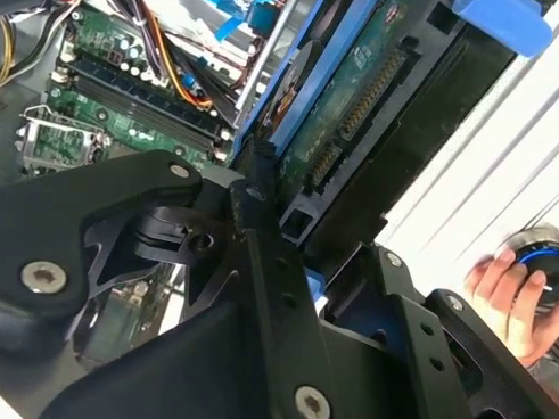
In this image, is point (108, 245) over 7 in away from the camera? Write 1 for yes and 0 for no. 0
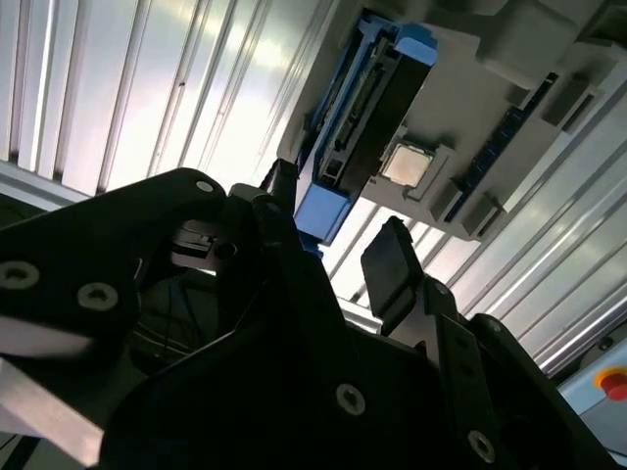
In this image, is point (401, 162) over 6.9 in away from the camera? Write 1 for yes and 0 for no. 1
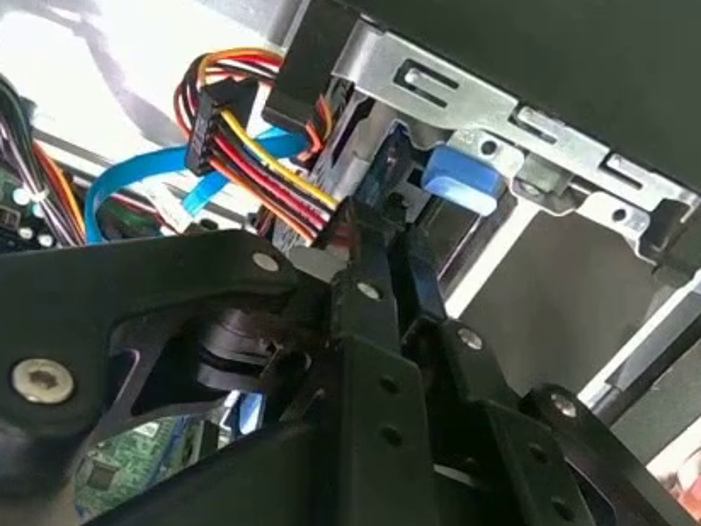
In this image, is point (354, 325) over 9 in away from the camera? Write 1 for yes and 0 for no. 0
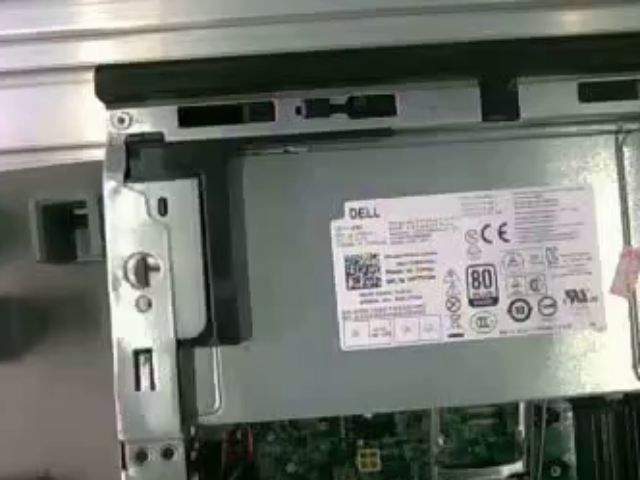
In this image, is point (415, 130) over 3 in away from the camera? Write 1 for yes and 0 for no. 1
